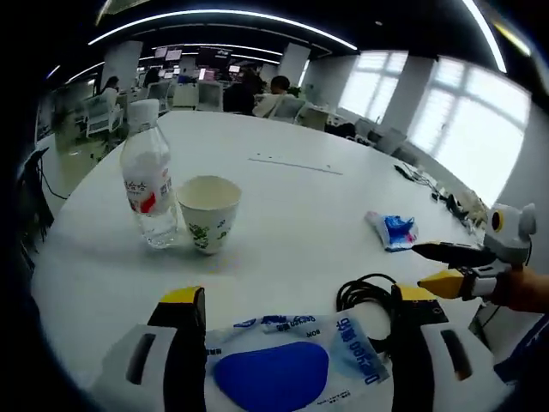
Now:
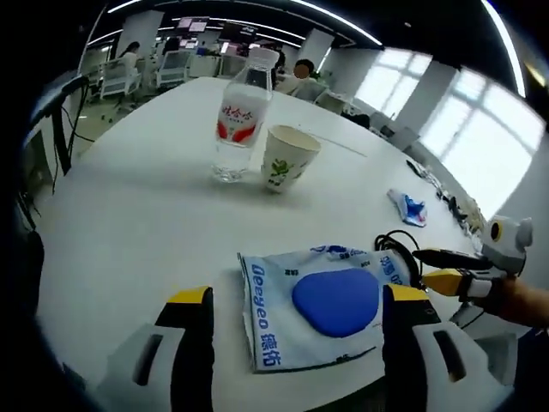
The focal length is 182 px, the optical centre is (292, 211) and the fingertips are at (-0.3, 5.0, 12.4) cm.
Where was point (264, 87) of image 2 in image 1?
[152, 149]
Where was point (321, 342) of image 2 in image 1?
out of view
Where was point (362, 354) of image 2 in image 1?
out of view
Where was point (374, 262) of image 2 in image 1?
[326, 329]
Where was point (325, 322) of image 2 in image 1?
[256, 408]
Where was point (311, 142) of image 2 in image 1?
[231, 195]
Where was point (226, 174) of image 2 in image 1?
[155, 241]
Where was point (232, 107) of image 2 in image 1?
[127, 181]
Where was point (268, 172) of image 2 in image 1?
[191, 235]
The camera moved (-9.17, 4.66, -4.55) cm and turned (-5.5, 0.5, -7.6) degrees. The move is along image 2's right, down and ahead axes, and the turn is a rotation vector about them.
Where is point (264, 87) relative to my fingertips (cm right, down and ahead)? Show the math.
Same point in image 1: (152, 149)
Lens distortion: too large to triangulate
Depth by eye ≈ 16.0 cm
Right of the camera ≈ -3.0 cm
Down from the camera ≈ -13.4 cm
Offset = (right, down, depth) - fingertips = (-3.0, -13.4, 16.0) - (-0.3, 5.0, 12.4) = (-2.7, -18.4, 3.6) cm
Is that point where the fingertips would close? no
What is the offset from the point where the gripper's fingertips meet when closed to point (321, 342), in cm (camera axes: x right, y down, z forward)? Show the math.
Same point in image 1: out of view, so can't triangulate
Depth by eye ≈ 13.4 cm
Right of the camera ≈ 2.7 cm
Down from the camera ≈ 12.0 cm
Offset = (right, down, depth) - fingertips = (2.7, 12.0, 13.4) - (-0.3, 5.0, 12.4) = (3.0, 7.0, 1.0) cm
Is that point where the fingertips would close? no
